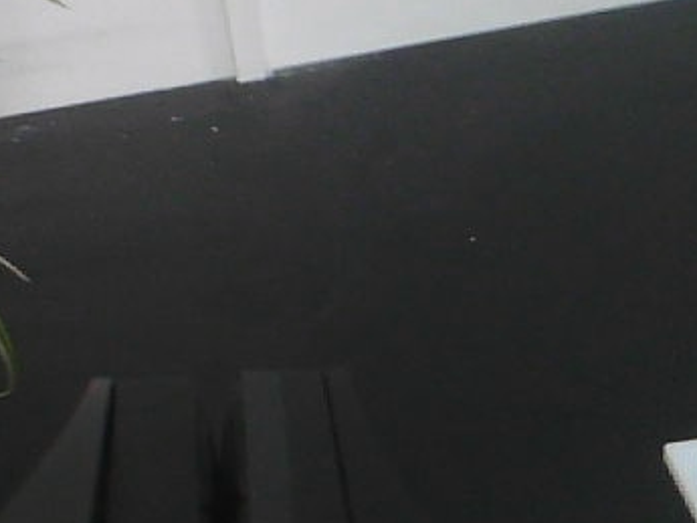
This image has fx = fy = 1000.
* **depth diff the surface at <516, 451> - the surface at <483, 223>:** -142 mm
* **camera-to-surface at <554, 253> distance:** 590 mm
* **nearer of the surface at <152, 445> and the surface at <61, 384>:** the surface at <152, 445>
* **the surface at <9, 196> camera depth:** 694 mm
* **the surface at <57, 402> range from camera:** 524 mm
